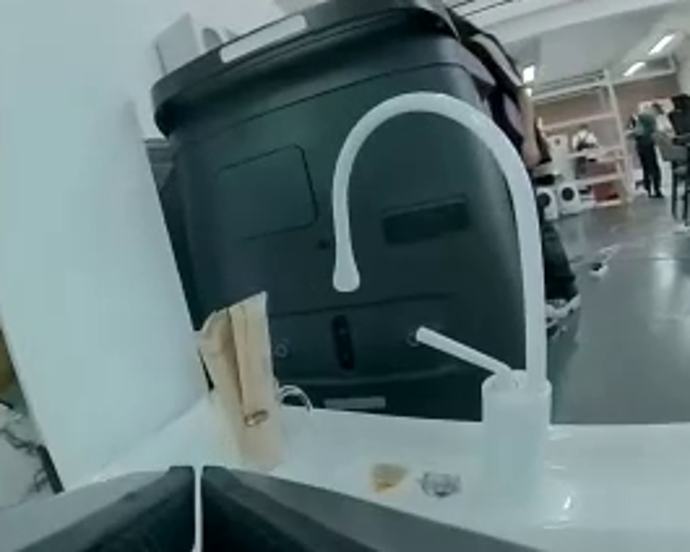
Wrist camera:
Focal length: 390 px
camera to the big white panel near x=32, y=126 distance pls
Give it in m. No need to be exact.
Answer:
0.39
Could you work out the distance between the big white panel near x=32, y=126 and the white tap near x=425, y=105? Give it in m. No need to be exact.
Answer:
0.48
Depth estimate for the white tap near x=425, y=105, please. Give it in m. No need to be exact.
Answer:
0.31
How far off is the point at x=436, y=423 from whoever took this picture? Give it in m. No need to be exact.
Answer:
0.45
